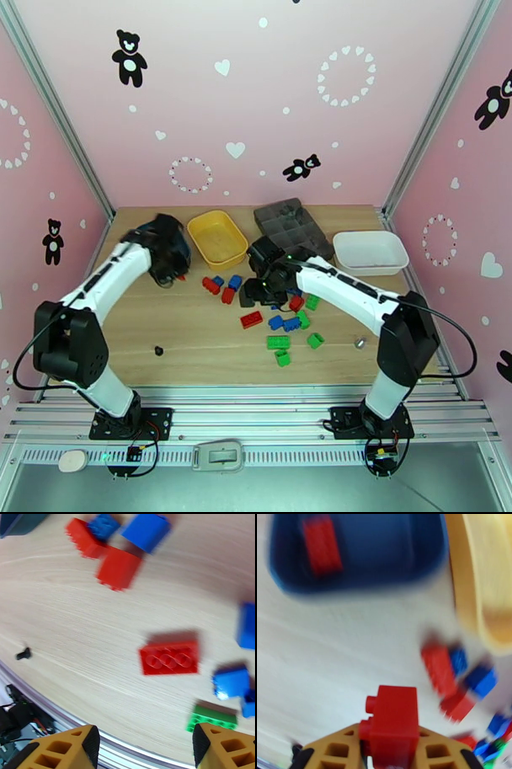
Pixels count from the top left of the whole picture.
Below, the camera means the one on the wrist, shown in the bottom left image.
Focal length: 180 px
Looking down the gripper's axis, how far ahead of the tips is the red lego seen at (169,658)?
10.2 cm
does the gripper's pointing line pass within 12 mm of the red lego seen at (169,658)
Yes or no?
no
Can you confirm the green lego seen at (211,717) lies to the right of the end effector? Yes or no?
yes
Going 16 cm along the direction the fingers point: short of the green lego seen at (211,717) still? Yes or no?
no
